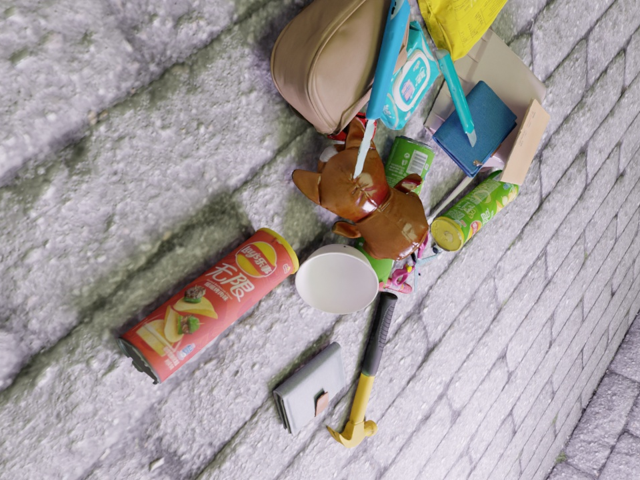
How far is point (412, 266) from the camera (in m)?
1.088
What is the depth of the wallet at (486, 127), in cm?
103.4
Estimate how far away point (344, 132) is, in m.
0.835
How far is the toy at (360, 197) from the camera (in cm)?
83.9
